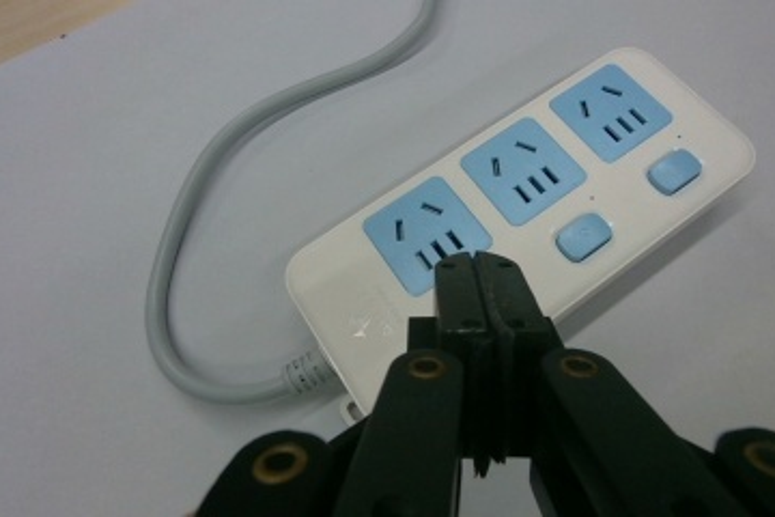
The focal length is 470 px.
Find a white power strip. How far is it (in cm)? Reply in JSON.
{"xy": [539, 203], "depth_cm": 16.3}
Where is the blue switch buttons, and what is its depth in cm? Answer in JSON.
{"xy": [584, 235], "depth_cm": 15.6}
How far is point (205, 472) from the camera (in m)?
0.17
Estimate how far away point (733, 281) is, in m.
0.18
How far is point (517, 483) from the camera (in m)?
0.16
